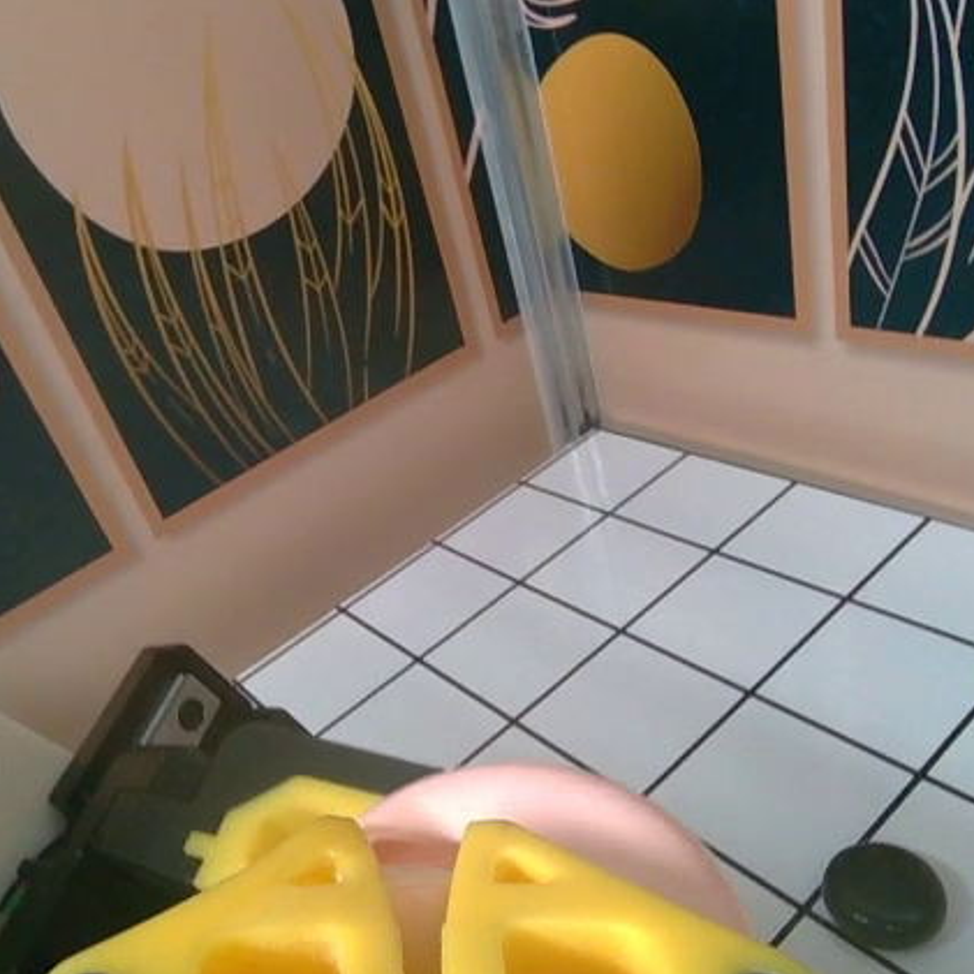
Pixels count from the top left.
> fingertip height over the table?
The drop is 33.2 cm.
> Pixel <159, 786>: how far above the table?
Its height is 31.7 cm.
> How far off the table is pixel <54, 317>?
Its height is 27.7 cm.
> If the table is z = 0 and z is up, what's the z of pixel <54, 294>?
Its height is 29.0 cm.
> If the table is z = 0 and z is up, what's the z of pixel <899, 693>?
Its height is 0.0 cm.
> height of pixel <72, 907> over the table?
It's 30.9 cm up.
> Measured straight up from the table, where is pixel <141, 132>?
It's 36.0 cm up.
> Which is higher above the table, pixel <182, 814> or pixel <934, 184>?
Pixel <182, 814> is higher.
